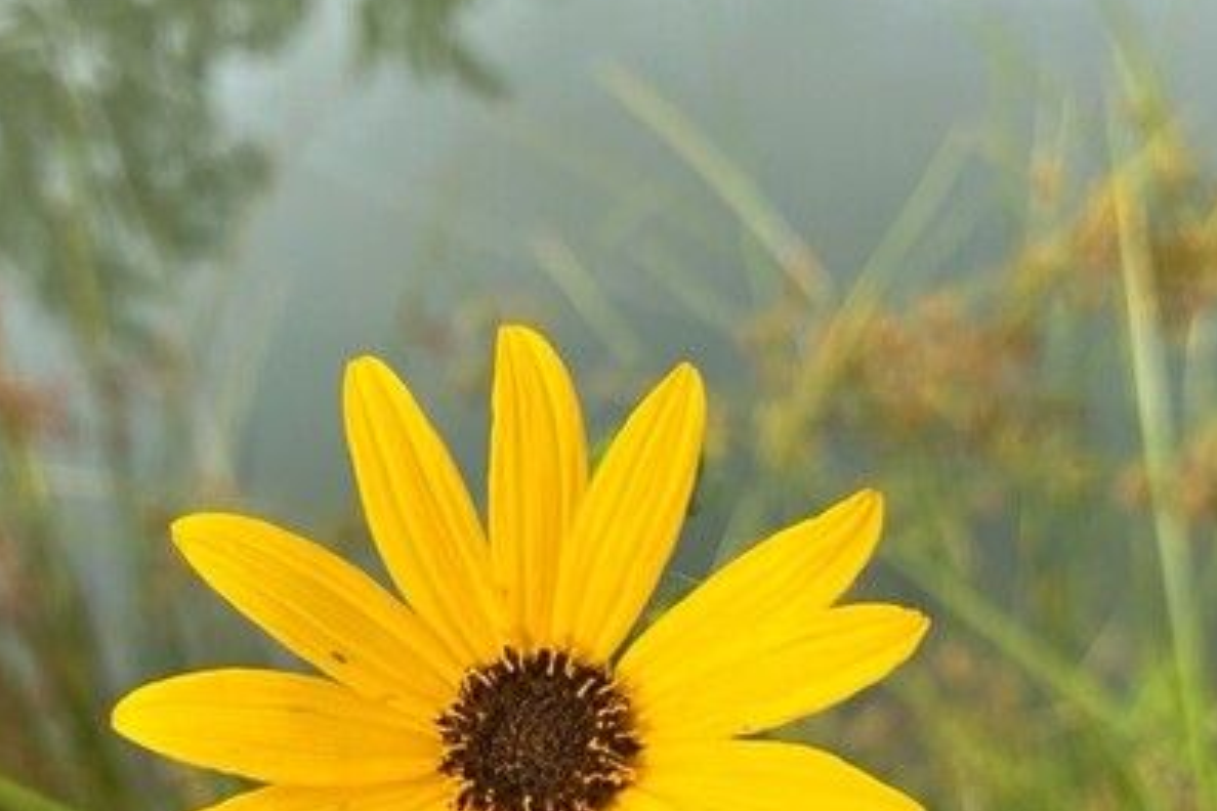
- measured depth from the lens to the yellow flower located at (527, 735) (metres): 0.248
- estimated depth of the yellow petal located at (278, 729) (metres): 0.240
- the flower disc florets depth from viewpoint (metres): 0.248
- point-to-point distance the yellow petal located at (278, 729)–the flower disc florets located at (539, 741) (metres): 0.022
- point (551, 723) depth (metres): 0.249
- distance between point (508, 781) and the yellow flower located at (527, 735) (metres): 0.004
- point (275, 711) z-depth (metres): 0.241
